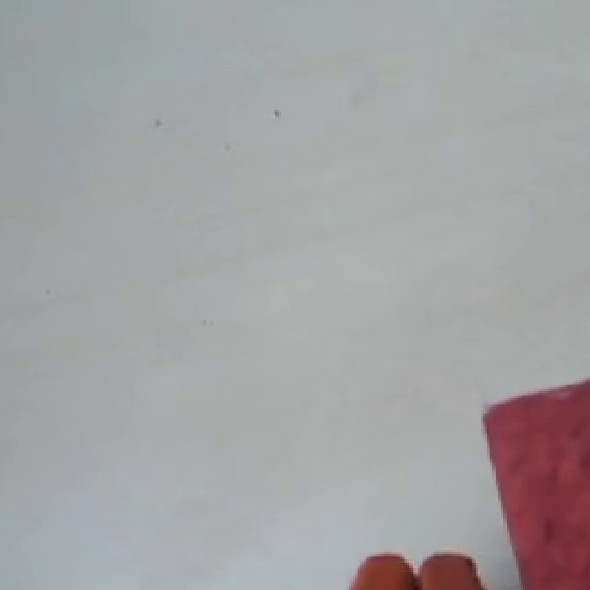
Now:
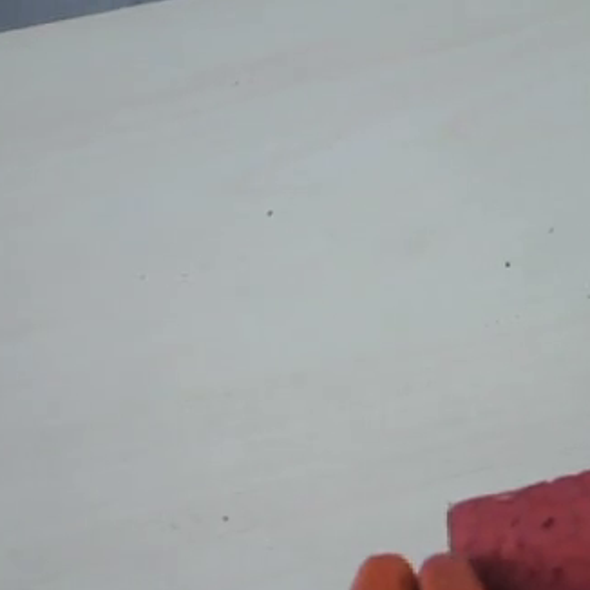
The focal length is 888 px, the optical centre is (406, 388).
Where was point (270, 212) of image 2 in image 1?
out of view
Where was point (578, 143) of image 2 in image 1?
out of view
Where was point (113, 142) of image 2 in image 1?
out of view
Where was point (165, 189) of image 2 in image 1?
out of view
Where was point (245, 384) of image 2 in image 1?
out of view
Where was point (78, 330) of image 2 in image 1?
out of view
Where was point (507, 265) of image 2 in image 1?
out of view
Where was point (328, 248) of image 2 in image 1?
out of view
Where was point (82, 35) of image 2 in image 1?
out of view
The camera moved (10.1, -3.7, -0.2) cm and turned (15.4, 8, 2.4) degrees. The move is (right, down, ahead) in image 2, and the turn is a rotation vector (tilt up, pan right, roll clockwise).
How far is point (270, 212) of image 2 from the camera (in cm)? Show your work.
Match in image 1: out of view, so can't triangulate
Estimated depth ≈ 23.0 cm
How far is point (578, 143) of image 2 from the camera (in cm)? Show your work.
Match in image 1: out of view, so can't triangulate
Estimated depth ≈ 23.3 cm
